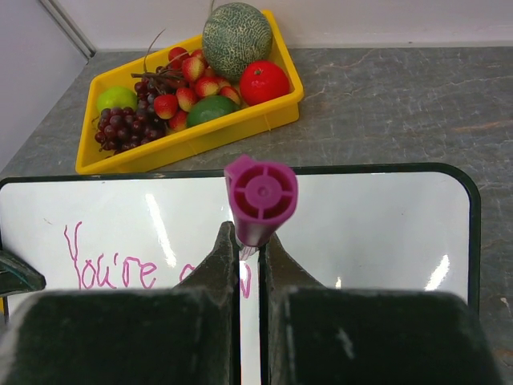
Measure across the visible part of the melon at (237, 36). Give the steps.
True size: about 11.5 cm
Opposite edges: (207, 60), (264, 16)
Size in pixels = sqrt((264 - 207)^2 + (60 - 16)^2) = 72 px
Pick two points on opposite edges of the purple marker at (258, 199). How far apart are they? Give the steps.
True size: about 1.4 cm
Opposite edges: (229, 204), (298, 193)
Size in pixels = sqrt((298 - 229)^2 + (204 - 193)^2) = 70 px
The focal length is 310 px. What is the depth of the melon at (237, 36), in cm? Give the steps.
Distance from the camera = focal length * true size / size in pixels = 310 * 11.5 / 72 = 49.5 cm
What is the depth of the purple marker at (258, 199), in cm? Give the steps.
Distance from the camera = focal length * true size / size in pixels = 310 * 1.4 / 70 = 6.2 cm
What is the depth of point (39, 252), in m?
0.301
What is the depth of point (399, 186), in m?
0.194
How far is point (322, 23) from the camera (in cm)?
56.5
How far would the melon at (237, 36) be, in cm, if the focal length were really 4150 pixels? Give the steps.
Distance from the camera = focal length * true size / size in pixels = 4150 * 11.5 / 72 = 662.8 cm
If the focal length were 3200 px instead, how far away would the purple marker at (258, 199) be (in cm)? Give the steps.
Distance from the camera = focal length * true size / size in pixels = 3200 * 1.4 / 70 = 64.0 cm
